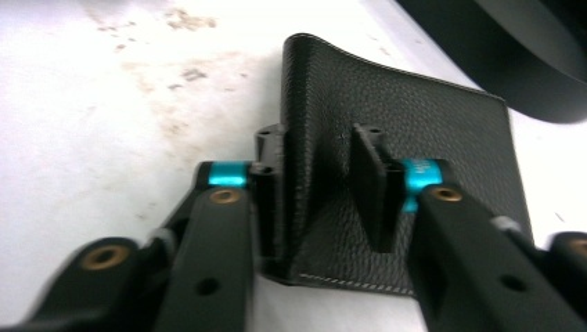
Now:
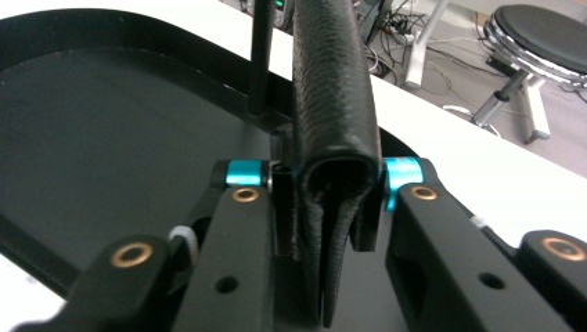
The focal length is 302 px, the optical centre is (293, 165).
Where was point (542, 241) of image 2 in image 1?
on the gripper
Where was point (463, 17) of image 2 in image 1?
out of view
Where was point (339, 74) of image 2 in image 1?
moved
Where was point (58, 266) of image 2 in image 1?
out of view
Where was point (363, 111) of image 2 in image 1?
moved
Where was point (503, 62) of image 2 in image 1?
out of view
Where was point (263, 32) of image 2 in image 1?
out of view
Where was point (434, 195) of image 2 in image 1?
on the gripper
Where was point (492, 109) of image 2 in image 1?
out of view
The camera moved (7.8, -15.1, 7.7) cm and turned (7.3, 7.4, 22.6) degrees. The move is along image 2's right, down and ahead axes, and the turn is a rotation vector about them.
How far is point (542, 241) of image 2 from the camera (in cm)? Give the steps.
Match in image 1: it moves with the camera, so can't triangulate
Depth ~ 6.2 cm
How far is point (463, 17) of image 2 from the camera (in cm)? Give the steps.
Match in image 1: out of view, so can't triangulate
Depth ~ 195.1 cm
